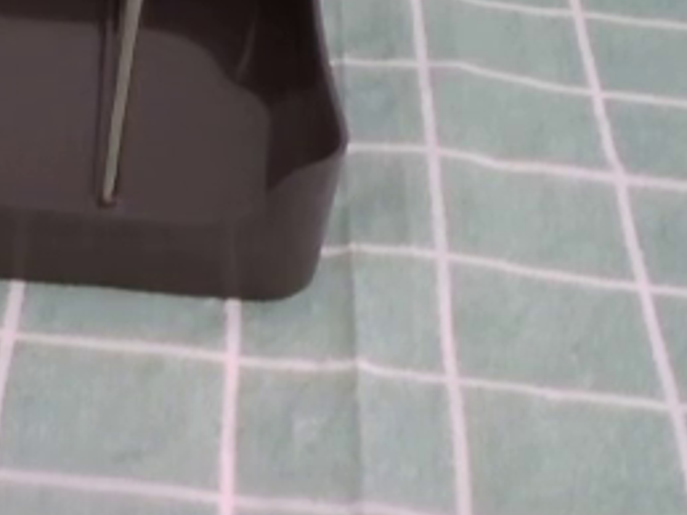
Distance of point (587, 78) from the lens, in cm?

44.1 cm

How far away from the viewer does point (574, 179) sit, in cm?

40.6 cm

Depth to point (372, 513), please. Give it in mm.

312 mm

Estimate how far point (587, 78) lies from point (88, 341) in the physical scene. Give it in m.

0.171 m

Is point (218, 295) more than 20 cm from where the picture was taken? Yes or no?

yes

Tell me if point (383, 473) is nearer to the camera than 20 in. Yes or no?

yes

